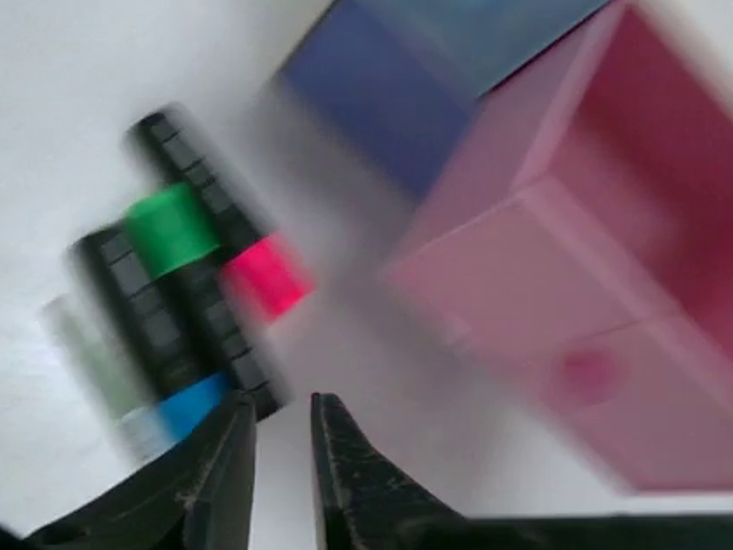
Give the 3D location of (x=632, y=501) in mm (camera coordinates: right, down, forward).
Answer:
(160, 137, 416)

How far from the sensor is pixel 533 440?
38.5cm

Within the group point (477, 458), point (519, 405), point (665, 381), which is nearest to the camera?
point (665, 381)

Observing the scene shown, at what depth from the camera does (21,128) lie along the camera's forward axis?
275 mm

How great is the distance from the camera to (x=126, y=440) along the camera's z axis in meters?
0.258

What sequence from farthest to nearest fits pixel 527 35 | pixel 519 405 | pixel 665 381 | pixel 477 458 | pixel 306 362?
pixel 519 405 > pixel 477 458 > pixel 306 362 > pixel 527 35 > pixel 665 381

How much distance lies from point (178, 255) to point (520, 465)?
0.716 feet

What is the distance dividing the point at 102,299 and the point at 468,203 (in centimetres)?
14.6

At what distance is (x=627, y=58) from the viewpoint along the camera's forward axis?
0.286 metres

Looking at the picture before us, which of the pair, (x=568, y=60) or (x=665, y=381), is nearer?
(x=665, y=381)

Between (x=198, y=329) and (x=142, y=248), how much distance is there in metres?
0.040

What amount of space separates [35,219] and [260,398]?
0.117 m

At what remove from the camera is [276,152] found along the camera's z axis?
1.138ft

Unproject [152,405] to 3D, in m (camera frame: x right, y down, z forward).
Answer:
(-0.086, 0.053, 0.267)

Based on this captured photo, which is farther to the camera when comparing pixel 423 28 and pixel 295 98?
pixel 295 98

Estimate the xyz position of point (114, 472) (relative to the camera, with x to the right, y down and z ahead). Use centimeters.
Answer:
(-9.7, 7.6, 25.1)

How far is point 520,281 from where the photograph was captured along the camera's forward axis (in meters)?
0.224

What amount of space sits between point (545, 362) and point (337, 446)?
0.521 feet

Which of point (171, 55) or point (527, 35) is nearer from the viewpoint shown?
point (527, 35)

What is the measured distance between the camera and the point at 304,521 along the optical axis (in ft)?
0.952

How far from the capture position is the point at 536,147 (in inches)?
8.40

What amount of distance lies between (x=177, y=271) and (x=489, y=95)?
15.5 centimetres

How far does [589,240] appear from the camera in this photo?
0.204 meters
